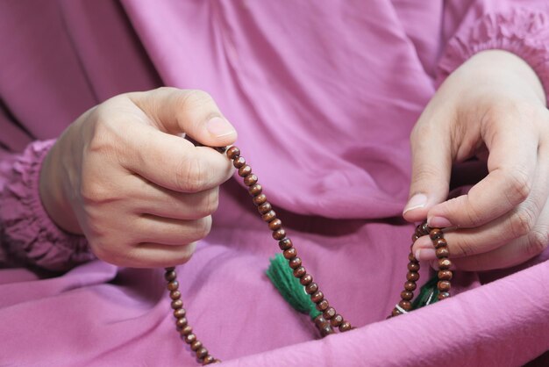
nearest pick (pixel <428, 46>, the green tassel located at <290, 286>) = the green tassel located at <290, 286>
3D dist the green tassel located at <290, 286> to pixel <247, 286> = 1.1 inches
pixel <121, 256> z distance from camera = 18.5 inches
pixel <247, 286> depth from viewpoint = 19.5 inches
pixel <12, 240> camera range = 21.4 inches
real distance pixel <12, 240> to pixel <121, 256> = 4.4 inches
